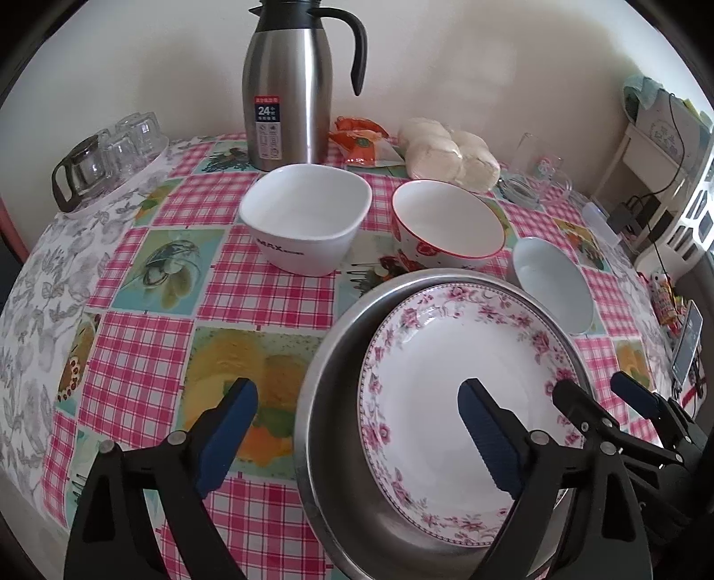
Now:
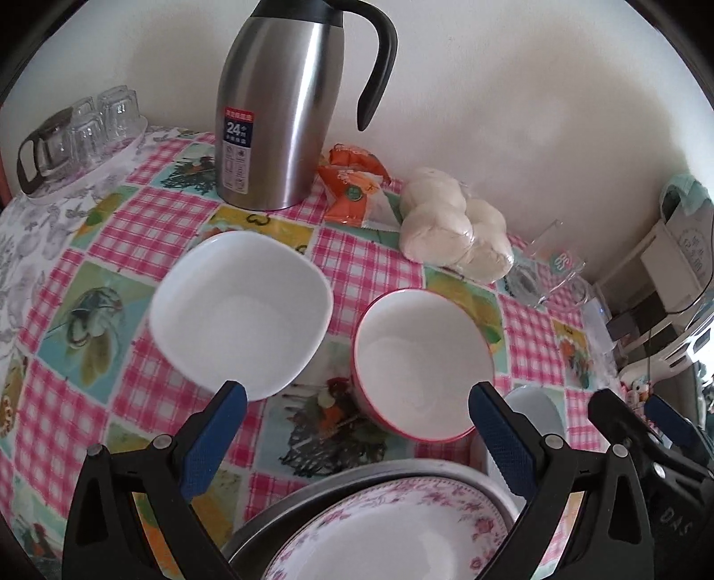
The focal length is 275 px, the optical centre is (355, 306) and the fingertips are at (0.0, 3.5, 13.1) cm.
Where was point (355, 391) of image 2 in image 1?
[402, 263]
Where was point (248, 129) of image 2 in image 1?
[276, 108]
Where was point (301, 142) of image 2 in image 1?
[314, 114]
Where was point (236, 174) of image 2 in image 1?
[270, 145]
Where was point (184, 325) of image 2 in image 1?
[268, 222]
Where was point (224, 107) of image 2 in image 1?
[252, 97]
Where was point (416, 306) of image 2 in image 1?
[433, 189]
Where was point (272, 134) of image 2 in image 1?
[292, 112]
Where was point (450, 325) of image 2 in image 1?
[462, 200]
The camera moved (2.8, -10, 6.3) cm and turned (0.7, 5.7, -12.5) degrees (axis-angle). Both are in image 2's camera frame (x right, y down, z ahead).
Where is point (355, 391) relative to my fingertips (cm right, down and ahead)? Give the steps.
Match in image 1: (402, 263)
Lens distortion: small
Without the rotation = (402, 263) rotated by (-0.7, -5.7, 12.5) degrees = (382, 275)
Parallax in y = 275 - 391 = -116 px
Pixels from centre = 275 - 306 = -31 px
Depth = (focal length * move down - pixels from centre * move ahead) / parallax = (275 * (-10) - (-31) * 6.3) / (-116) = (-2750 - (-195.3)) / (-116) = -2554.7 / (-116) = 22.0 cm
Right of the camera: about -0.1 cm
Down from the camera: about 7.1 cm
From the fingertips = (right, down, depth) - fingertips = (-0.1, 7.1, 22.0) - (0.0, 3.5, 13.1) = (-0.1, 3.6, 8.9) cm
Would closing now pinch that exact spot? no
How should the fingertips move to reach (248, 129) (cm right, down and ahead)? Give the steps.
Match in image 1: (276, 108)
Lens distortion: too large to triangulate
Depth by eye: about 19.8 cm
Right of the camera: about -9.8 cm
Down from the camera: about -16.2 cm
From the fingertips = (right, down, depth) - fingertips = (-9.8, -16.2, 19.8) - (0.0, 3.5, 13.1) = (-9.8, -19.7, 6.7) cm
Would closing now pinch that exact spot? no
